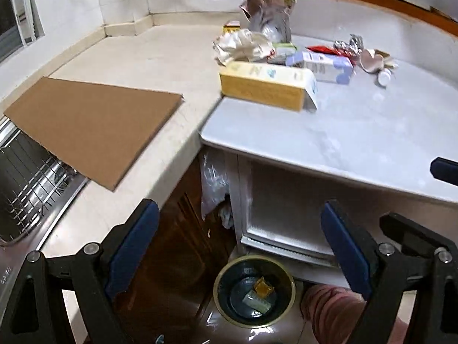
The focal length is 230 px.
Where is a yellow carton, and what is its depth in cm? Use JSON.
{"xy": [289, 88], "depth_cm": 29.3}
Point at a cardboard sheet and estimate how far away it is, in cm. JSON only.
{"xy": [97, 127], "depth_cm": 29.4}
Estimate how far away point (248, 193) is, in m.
0.38
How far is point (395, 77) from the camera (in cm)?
39.2
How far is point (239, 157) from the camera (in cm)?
31.2
